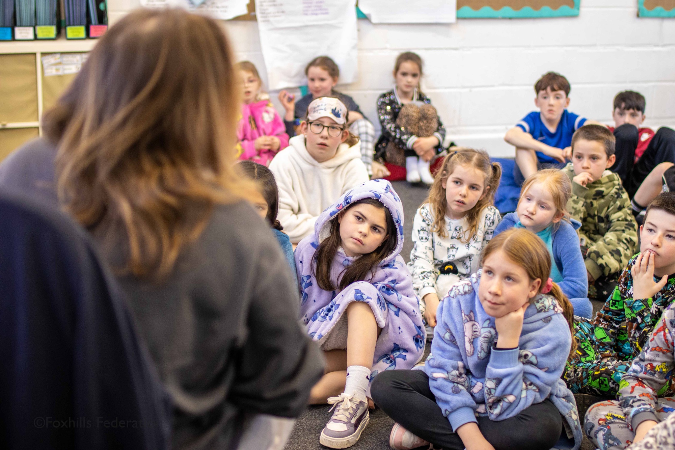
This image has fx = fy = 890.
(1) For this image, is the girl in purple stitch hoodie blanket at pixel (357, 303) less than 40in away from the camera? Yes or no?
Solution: no
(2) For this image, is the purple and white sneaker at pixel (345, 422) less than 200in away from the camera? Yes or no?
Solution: yes
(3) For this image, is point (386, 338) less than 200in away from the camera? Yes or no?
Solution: yes
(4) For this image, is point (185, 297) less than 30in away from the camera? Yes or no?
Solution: no
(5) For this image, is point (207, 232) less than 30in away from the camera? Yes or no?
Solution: no
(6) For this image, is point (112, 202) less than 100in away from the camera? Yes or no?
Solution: yes
